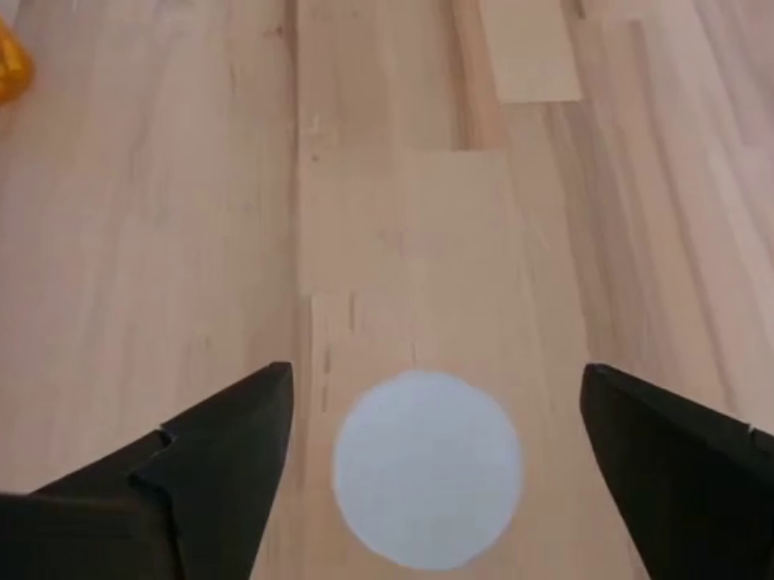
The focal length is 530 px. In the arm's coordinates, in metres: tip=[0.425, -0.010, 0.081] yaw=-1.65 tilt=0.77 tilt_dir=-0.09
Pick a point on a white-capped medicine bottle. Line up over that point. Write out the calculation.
White-capped medicine bottle: at (424, 468)
Going straight down, the gripper lands at: (437, 404)
Gap right in the image ≈ -0.003 m
Gap up in the image ≈ -0.014 m
Image right, in the arm's axes = (cos(yaw), sin(yaw)) = (cos(-1.65), sin(-1.65)) = (-0.079, -0.997)
Image up, in the arm's axes = (-sin(yaw), cos(yaw)) = (0.997, -0.079)
Move = gap right × image right + gap up × image up = -0.003 × (-0.079, -0.997) + (-0.014) × (0.997, -0.079) = (-0.014, 0.004) m
Target = tip + move = (0.425, -0.010) + (-0.014, 0.004) = (0.411, -0.006) m
Distance to move = √((-0.014)² + 0.004²) = 0.015 m
Lined up before the move (within 0.02 m)? 0.015 < 0.02, so yes
